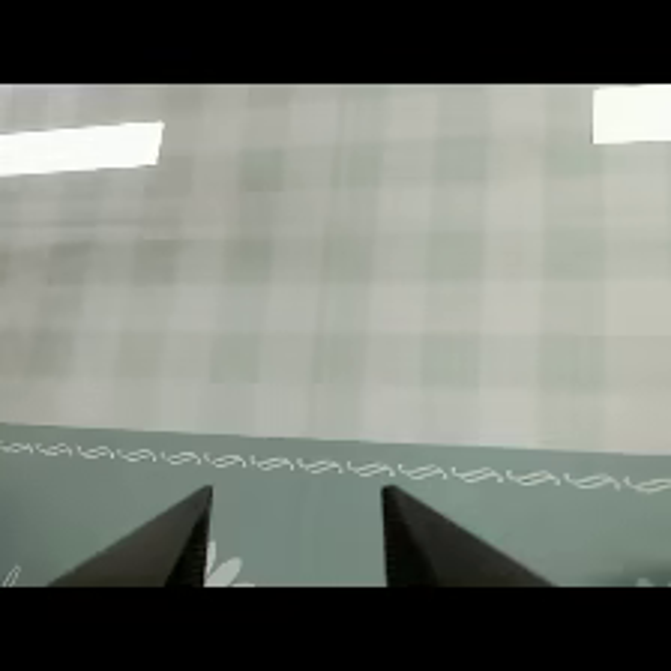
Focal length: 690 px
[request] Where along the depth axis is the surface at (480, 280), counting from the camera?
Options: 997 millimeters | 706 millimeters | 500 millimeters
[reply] 500 millimeters
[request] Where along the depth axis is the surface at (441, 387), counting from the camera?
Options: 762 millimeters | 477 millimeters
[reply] 477 millimeters
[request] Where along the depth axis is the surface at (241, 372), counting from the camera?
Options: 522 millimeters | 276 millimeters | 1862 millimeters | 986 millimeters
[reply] 522 millimeters
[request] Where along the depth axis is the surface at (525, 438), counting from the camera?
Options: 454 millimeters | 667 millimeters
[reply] 454 millimeters
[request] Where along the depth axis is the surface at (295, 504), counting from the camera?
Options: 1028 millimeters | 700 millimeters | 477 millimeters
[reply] 477 millimeters
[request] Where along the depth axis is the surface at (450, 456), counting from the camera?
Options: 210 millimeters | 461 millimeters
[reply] 461 millimeters
